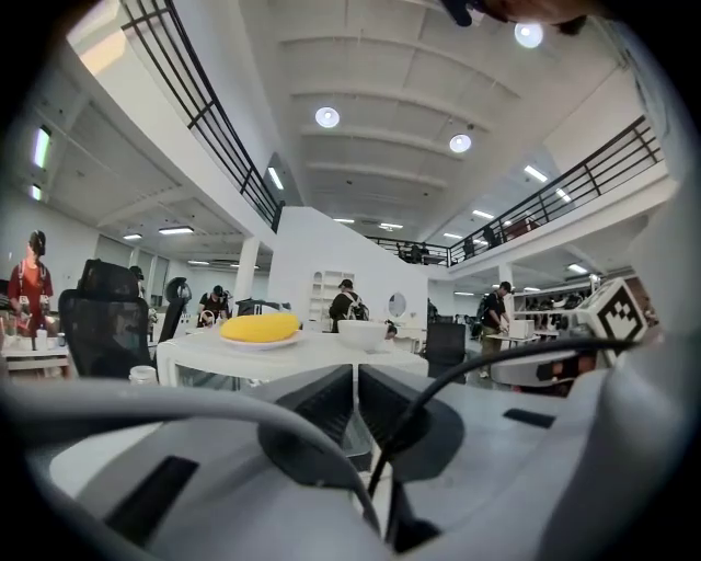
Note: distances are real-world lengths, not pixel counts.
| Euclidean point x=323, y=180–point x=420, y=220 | 16.3 feet |
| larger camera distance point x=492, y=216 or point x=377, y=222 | Point x=377, y=222 |
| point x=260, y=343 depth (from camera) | 0.7 feet |
